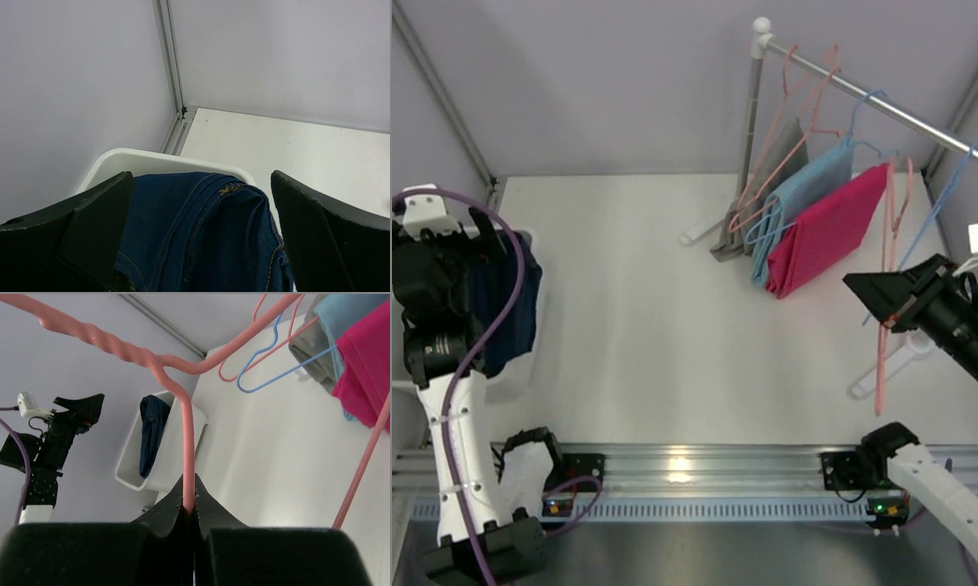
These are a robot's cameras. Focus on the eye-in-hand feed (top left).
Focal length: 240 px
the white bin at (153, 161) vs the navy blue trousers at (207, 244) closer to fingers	navy blue trousers
